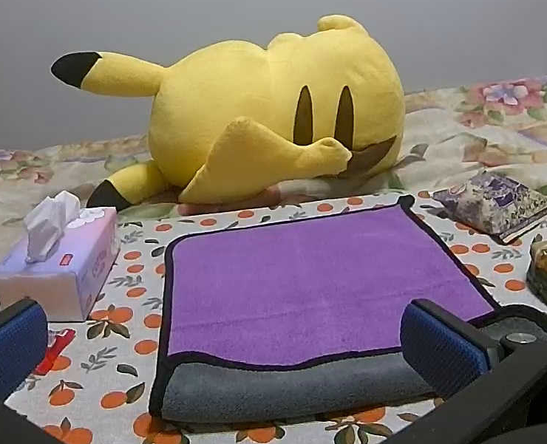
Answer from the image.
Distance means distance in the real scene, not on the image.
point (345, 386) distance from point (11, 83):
68.5in.
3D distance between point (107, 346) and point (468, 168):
23.9in.
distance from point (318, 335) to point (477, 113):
30.4in.
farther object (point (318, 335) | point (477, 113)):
Point (477, 113).
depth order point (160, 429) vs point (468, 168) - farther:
Point (468, 168).
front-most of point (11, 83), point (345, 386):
Point (345, 386).
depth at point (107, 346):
17.9in.
